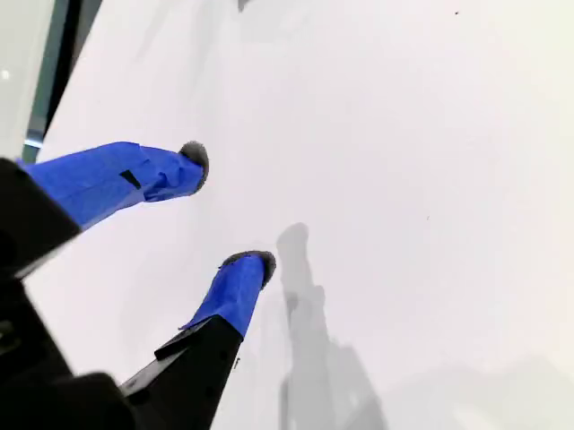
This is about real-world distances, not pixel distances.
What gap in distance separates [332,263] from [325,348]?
3.2 cm

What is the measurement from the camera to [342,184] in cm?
16.1

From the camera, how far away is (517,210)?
4.39 inches

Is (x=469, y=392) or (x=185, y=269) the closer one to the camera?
(x=469, y=392)

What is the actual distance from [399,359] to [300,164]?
0.300ft

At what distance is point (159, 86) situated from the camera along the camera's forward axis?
1.059 feet

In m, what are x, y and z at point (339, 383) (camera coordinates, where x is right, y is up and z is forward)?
(0.018, -0.061, 0.147)

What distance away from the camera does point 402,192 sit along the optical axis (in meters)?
0.140

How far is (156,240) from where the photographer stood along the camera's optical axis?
0.280 metres

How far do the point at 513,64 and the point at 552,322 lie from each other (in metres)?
0.072

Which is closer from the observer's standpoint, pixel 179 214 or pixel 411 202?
pixel 411 202

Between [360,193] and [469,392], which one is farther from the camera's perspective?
[360,193]

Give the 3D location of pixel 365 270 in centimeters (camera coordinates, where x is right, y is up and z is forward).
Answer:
(2.7, -2.0, 14.7)

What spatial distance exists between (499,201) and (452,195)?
1.4 cm

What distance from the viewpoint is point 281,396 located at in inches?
6.59

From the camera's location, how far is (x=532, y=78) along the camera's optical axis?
0.113 metres

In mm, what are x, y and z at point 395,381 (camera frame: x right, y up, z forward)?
(34, -53, 130)

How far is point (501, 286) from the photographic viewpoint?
11.1 centimetres

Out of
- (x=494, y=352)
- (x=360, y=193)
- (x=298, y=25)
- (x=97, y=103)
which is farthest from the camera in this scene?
(x=97, y=103)

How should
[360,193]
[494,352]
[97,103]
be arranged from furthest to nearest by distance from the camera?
[97,103], [360,193], [494,352]

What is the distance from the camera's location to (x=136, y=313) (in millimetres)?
277

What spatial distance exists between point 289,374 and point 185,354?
89mm
